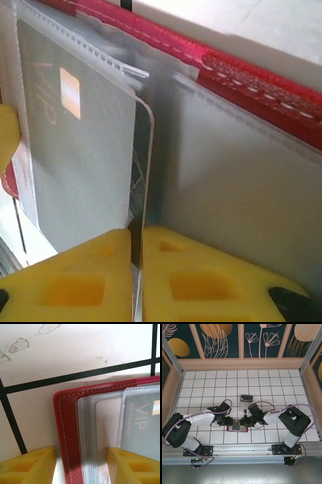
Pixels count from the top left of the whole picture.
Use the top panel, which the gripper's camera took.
**Question:** To get my fingers lined up with the card holder @ 285,107, which way and how far do I move sideways? Tell me briefly.
**Answer:** Roughly 2.2cm right.

**Question:** For pointing straight at the card holder @ 285,107, is the needed shift up or down in the camera frame? Answer in a sentence.
**Answer:** That's a move up.

